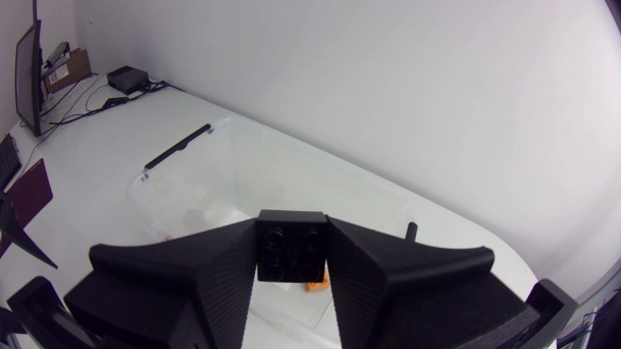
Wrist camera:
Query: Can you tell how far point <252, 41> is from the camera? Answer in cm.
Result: 49.2
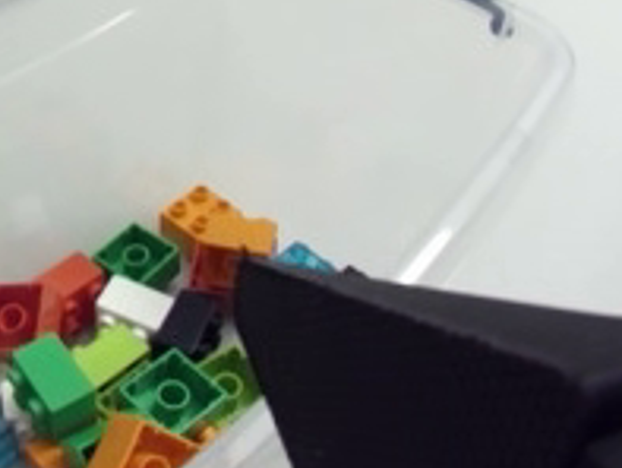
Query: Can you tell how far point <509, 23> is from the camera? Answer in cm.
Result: 25.5
